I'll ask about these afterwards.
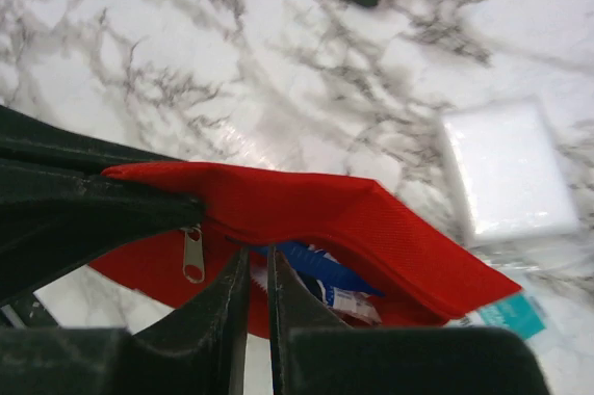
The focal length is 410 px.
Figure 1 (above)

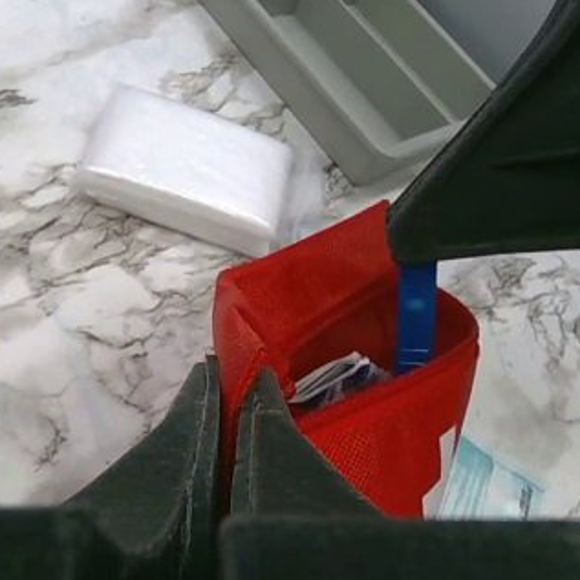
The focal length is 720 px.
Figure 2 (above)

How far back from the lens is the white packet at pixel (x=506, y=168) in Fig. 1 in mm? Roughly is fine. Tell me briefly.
Looks like 268 mm.
